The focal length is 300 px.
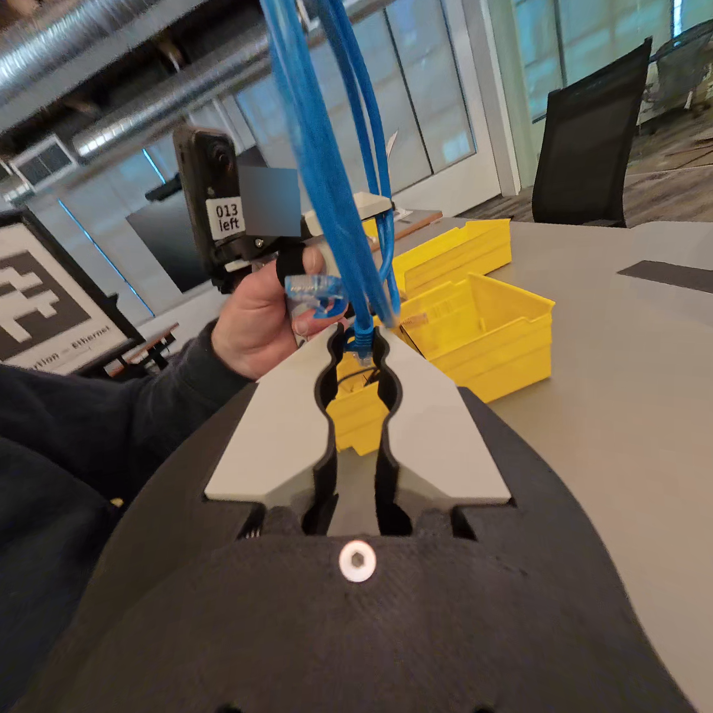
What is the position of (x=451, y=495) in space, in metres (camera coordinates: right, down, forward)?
(0.020, 0.030, 0.064)

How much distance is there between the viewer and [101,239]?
4637mm

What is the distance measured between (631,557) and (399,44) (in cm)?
574.7

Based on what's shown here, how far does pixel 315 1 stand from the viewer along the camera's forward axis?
0.334ft

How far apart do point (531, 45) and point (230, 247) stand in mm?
6101

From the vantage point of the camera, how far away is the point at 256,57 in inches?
134.05

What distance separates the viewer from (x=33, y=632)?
19.1 cm

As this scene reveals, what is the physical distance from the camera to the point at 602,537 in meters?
0.22

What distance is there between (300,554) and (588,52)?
259.13 inches

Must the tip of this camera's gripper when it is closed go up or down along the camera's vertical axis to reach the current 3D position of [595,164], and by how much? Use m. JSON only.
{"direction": "up", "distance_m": 0.605}

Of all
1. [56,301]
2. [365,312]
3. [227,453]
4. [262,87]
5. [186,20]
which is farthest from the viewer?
[262,87]

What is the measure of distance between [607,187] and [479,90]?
4724 mm

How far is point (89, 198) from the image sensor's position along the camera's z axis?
442.2 centimetres

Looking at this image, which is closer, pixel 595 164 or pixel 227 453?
pixel 227 453

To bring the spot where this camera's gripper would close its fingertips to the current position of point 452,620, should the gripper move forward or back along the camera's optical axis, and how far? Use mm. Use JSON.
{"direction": "back", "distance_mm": 109}

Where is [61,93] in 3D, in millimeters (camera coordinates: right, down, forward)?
(-2515, -2243, 2547)

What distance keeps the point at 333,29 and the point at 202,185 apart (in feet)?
0.56

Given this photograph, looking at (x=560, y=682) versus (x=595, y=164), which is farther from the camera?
(x=595, y=164)

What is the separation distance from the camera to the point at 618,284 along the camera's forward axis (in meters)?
0.48

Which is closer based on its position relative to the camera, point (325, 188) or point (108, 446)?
point (325, 188)

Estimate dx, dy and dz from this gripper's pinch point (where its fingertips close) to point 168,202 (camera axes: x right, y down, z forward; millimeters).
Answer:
(-2083, -1691, 3153)

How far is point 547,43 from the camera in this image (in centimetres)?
401.9

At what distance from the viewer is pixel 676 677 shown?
0.16 metres

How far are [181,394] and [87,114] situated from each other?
5484mm

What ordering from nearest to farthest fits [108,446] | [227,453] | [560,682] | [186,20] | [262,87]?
[560,682] < [227,453] < [108,446] < [186,20] < [262,87]

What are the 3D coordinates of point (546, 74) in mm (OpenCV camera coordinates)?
(2642, -3910, 4152)

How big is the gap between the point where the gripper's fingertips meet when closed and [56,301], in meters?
0.73
